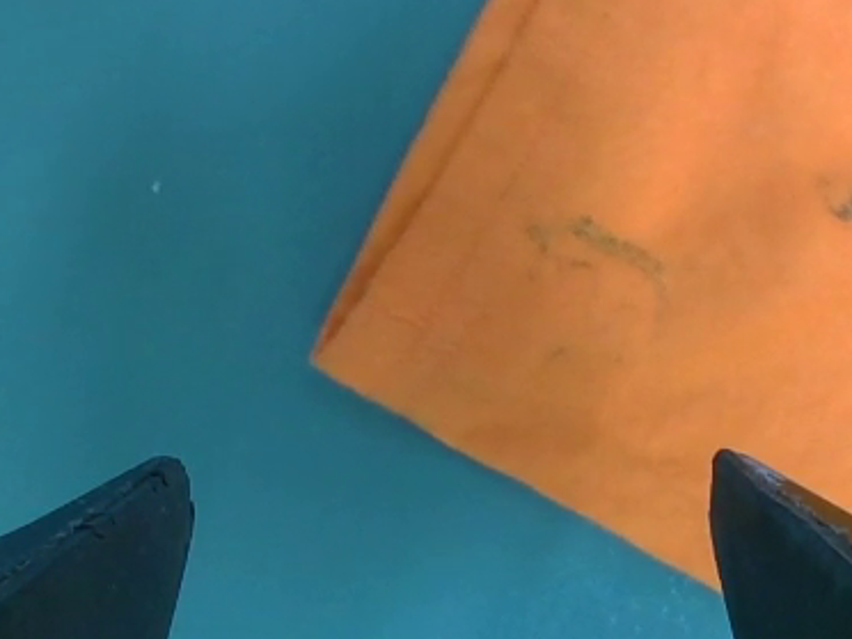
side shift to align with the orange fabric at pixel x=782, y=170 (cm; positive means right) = 7
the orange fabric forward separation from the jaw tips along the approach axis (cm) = 7
